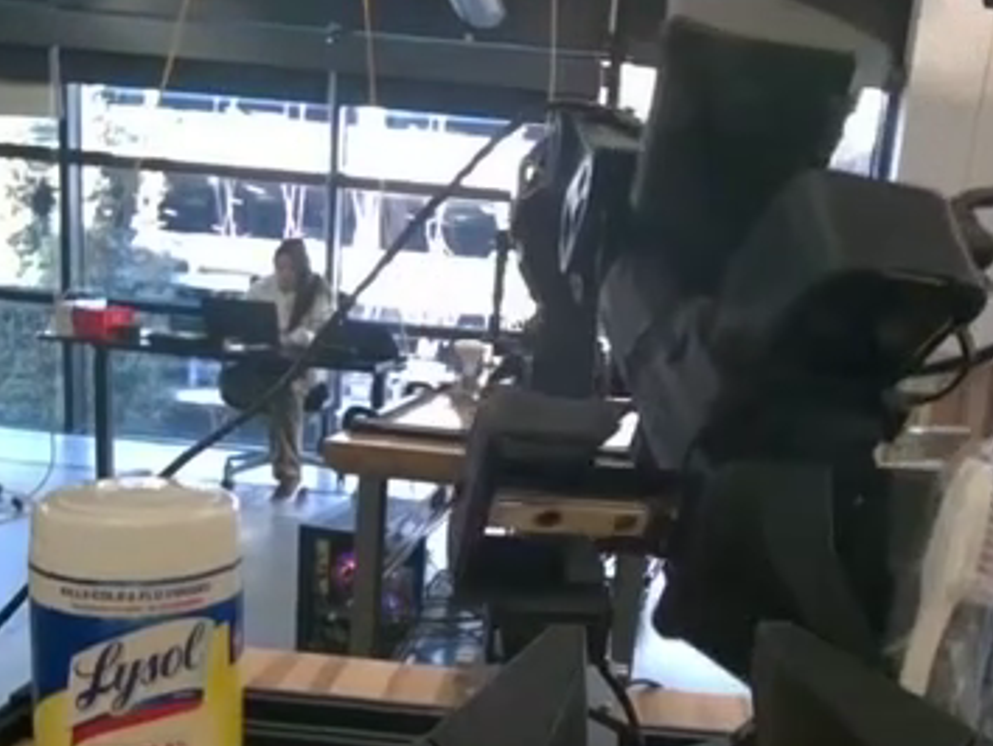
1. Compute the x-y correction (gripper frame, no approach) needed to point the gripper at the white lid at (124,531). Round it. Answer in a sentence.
In gripper coordinates, pointing the fingers straight at the white lid at (124,531) calls for a shift of 10 inches left and 5 inches down.
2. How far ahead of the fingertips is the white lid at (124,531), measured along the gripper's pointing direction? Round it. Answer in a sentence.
Counting only the direction the gripper points, the white lid at (124,531) is ahead of the jaw tips by 13 inches.
